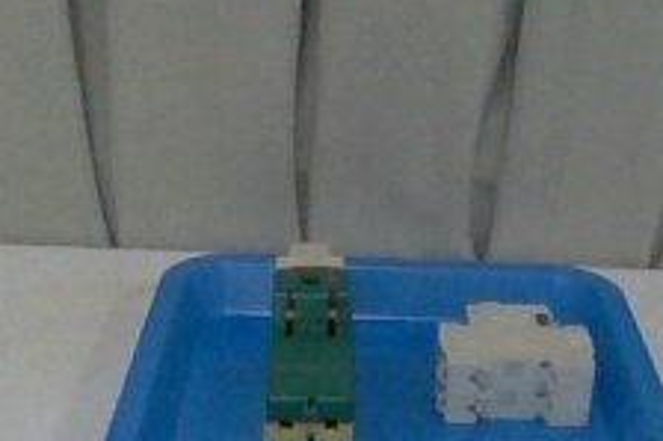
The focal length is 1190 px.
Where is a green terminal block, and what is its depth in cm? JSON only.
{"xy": [312, 338], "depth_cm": 60.3}
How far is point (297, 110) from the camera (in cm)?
69.8
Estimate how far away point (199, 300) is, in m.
0.67
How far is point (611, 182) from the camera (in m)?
0.71
